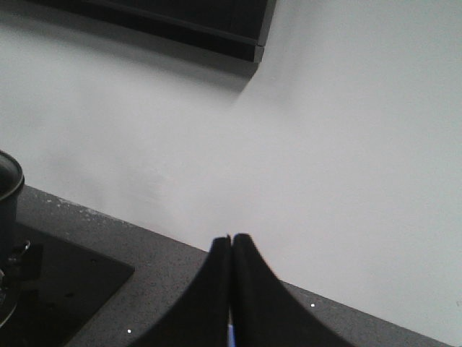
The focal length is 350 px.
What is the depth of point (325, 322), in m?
0.476
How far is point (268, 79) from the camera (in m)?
0.460
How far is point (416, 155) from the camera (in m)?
0.440
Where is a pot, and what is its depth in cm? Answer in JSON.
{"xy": [11, 177], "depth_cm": 34.2}
